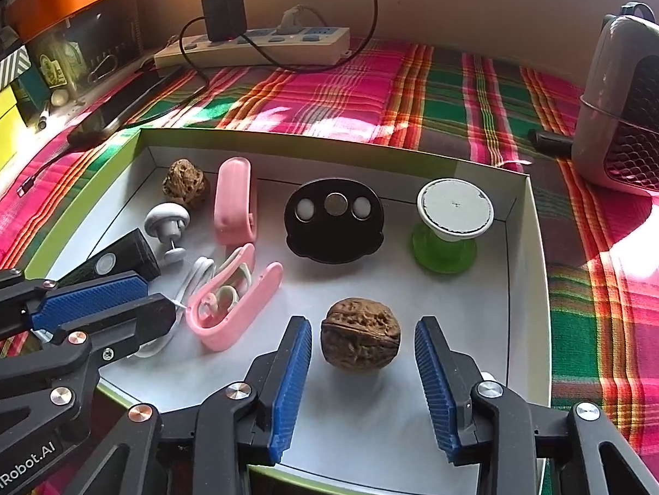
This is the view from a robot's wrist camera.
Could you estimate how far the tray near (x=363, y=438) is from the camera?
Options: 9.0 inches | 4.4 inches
4.4 inches
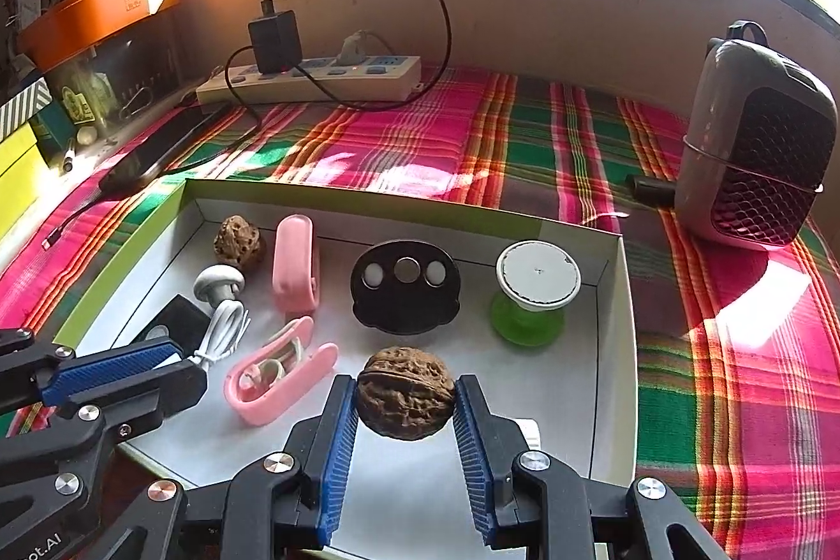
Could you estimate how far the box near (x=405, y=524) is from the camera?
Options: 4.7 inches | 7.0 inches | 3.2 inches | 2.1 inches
4.7 inches
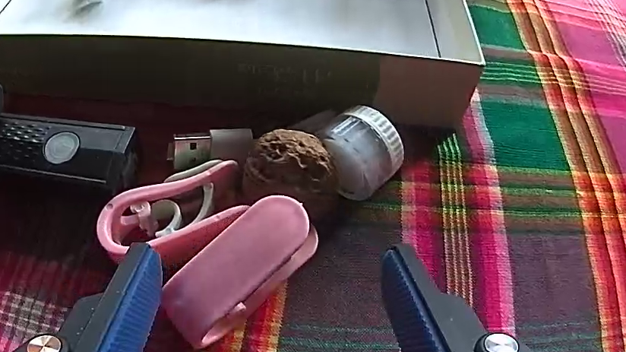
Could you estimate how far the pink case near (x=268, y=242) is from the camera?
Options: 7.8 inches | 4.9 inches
4.9 inches
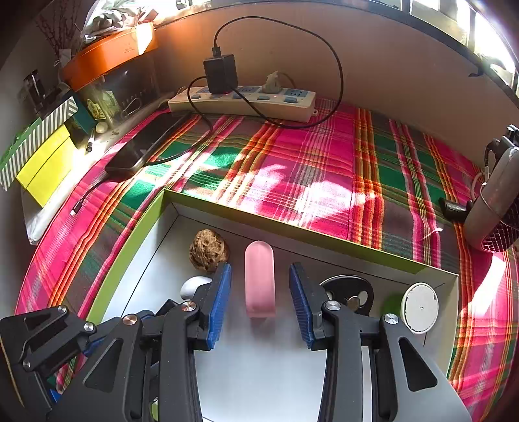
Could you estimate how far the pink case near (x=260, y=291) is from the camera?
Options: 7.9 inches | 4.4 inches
4.4 inches
